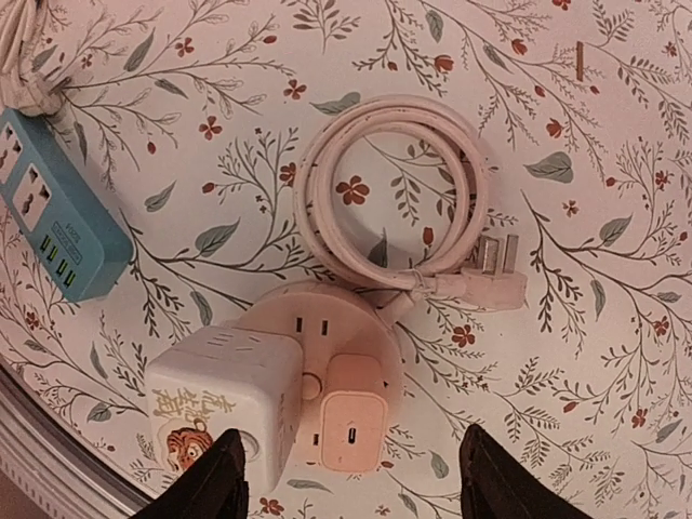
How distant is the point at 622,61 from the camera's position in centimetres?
18.2

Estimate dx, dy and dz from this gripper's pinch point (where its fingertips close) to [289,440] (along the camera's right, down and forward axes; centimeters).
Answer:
(-2.7, 2.7, 5.4)

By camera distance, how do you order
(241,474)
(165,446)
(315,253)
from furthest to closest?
(315,253)
(165,446)
(241,474)

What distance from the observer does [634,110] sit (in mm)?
186

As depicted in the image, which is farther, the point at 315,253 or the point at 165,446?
the point at 315,253

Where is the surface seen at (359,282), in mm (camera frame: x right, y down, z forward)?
(6, 14, 197)

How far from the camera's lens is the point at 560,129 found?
0.625ft

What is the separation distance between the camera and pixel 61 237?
0.179m

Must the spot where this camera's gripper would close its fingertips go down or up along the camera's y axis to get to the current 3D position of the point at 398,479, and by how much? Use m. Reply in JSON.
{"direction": "down", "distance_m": 0.097}

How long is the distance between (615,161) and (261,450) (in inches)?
10.05

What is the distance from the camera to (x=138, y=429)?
222 mm

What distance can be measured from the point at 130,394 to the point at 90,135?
0.602 feet

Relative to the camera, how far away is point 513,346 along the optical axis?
205 mm

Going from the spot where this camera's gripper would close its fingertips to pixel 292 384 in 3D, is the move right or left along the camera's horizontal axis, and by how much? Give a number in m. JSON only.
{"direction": "left", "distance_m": 0.025}

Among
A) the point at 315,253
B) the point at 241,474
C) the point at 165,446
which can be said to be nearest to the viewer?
the point at 241,474

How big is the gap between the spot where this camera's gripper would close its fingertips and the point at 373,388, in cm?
4.9

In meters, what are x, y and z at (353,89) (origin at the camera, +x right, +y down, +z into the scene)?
(0.003, -0.095, 0.194)

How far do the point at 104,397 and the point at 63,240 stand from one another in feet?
0.403

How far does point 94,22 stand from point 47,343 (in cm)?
25.2

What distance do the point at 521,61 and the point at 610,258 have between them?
0.449 feet

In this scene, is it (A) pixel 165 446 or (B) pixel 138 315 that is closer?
(A) pixel 165 446

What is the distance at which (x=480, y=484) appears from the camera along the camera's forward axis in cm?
7.5

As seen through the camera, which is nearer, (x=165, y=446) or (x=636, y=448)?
(x=165, y=446)

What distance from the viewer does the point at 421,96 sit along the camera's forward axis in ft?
0.632

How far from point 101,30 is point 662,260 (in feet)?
1.437

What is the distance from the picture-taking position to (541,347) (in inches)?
8.05

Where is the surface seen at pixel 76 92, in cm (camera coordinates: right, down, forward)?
(-19.7, -12.0, 20.0)
